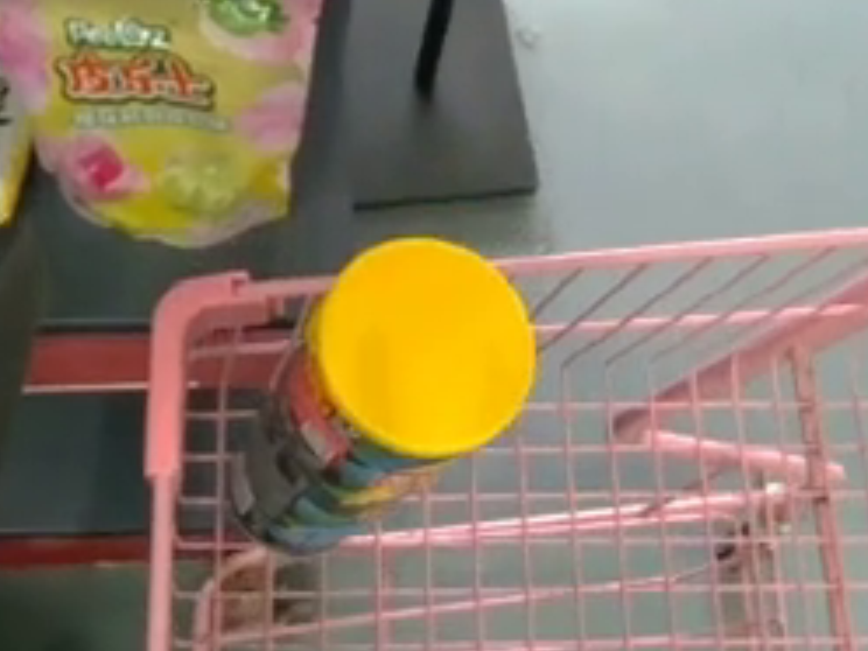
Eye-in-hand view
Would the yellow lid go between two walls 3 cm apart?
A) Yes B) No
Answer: B)
